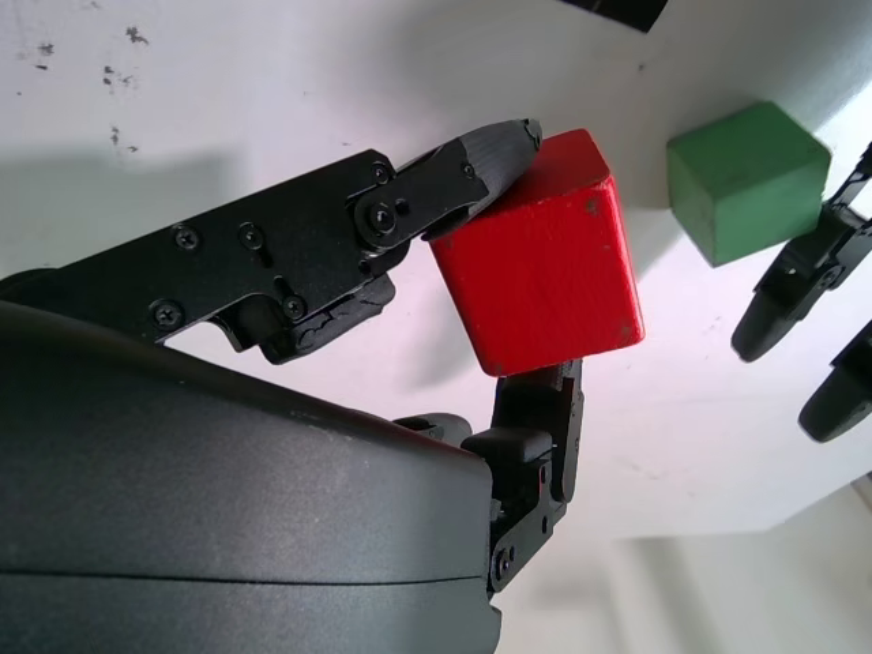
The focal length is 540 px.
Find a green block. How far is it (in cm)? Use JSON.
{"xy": [745, 173], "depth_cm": 21.6}
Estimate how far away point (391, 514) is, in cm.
7.5
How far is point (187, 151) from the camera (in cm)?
21.5
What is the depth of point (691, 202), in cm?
24.1
